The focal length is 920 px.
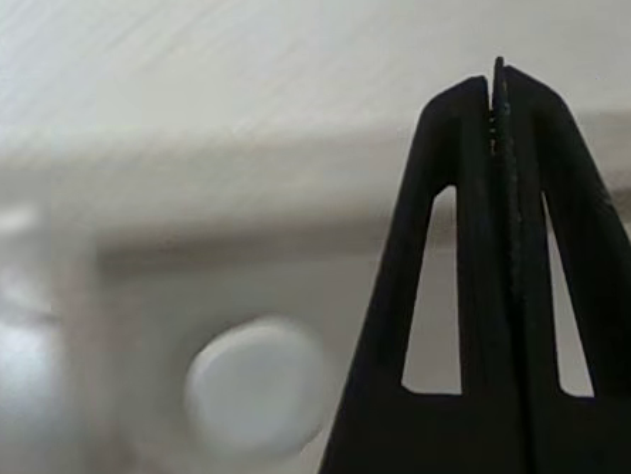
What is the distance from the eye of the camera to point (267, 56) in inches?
12.19

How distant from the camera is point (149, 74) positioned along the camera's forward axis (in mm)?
300

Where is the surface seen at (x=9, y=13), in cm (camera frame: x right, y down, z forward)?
(-10.0, -7.5, 31.0)

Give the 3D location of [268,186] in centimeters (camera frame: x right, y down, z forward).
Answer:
(-1.4, -1.7, 30.2)

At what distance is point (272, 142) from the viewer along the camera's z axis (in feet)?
0.955

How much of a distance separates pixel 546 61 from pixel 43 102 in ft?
0.569

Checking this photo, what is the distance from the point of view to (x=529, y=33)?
1.091 ft

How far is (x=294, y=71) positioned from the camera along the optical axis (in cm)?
30.6

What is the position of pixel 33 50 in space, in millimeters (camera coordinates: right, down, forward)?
(-90, -61, 303)

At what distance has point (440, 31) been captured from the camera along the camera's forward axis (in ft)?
1.063

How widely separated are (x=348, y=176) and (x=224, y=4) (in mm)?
76

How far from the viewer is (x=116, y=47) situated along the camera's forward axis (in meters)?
0.306

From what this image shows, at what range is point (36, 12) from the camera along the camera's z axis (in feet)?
1.021

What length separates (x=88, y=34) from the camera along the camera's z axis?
309 mm
